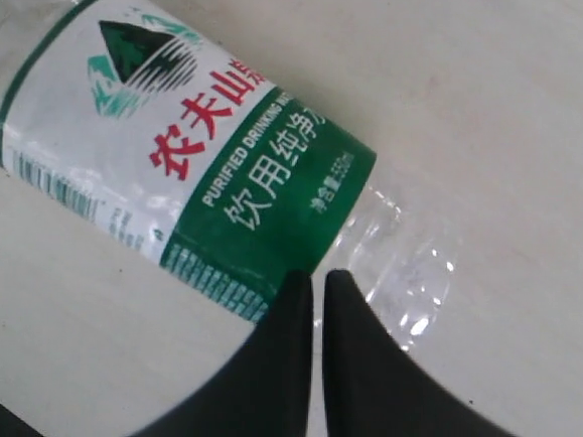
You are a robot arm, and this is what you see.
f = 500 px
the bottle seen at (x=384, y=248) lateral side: right
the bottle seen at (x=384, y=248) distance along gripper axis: 7.0 centimeters
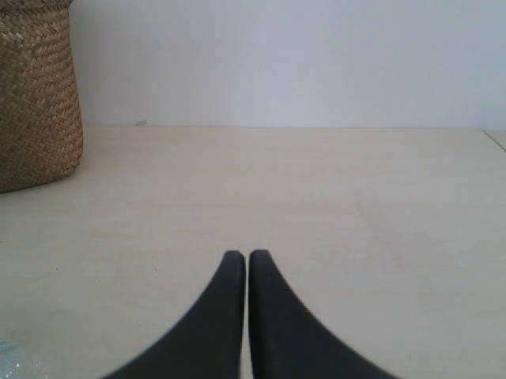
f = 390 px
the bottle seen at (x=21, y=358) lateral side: left
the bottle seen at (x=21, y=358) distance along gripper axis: 13.0 centimeters
